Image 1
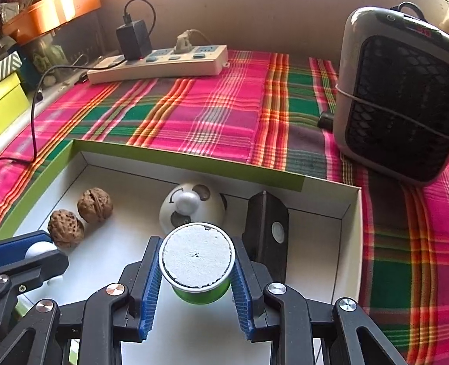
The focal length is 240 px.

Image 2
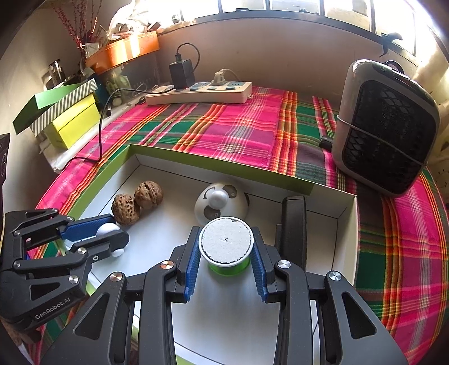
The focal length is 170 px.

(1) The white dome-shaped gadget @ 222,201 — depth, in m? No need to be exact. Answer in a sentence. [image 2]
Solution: It's 0.13 metres away.
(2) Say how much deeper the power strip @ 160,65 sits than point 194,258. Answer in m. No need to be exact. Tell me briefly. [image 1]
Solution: 0.22 metres behind.
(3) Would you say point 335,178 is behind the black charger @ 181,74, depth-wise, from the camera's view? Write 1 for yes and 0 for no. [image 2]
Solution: 0
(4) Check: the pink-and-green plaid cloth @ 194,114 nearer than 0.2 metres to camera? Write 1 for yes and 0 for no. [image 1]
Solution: 0
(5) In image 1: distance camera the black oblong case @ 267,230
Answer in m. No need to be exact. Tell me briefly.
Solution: Depth: 0.13 metres.
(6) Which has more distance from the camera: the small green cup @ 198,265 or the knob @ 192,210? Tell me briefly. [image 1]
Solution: the knob
